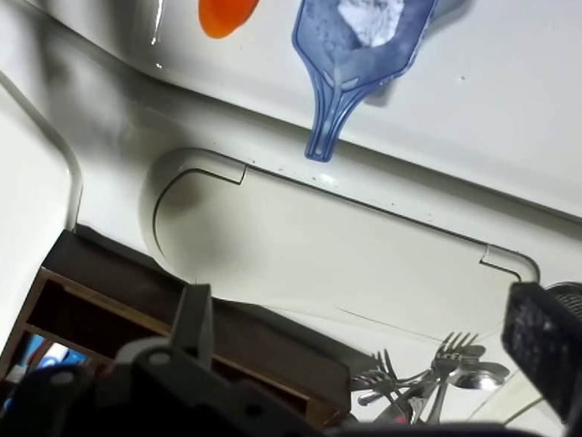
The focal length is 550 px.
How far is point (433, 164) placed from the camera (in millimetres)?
422

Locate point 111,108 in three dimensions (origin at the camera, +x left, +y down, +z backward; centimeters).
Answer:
(13.0, -8.0, -39.4)

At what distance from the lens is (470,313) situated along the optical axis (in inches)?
19.84

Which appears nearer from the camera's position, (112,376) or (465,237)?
(112,376)

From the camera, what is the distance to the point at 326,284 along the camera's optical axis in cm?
47.5

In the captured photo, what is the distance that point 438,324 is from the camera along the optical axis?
1.689 ft

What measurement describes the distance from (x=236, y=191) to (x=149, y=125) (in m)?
0.079

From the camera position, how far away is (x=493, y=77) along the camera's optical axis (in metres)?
0.377

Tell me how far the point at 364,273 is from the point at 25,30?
327 mm

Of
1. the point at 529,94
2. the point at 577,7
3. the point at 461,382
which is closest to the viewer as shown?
the point at 577,7

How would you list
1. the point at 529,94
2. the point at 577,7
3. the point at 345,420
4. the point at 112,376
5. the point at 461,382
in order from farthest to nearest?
the point at 461,382 → the point at 345,420 → the point at 529,94 → the point at 577,7 → the point at 112,376

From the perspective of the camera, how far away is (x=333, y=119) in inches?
12.61

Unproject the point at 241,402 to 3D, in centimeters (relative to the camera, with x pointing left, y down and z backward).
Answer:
(0.8, 3.1, -9.2)

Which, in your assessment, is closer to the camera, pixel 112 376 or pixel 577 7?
pixel 112 376

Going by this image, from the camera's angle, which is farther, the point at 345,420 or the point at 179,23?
the point at 345,420

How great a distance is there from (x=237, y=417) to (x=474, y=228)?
1.304ft

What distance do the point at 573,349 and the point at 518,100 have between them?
0.294 m

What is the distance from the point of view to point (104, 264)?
456mm

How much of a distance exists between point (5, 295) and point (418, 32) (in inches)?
19.23

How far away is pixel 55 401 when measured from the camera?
0.097 m

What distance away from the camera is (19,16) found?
0.403 metres

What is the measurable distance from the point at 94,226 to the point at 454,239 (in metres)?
0.299

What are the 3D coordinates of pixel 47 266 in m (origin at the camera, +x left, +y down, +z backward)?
(0.189, 0.038, -0.416)
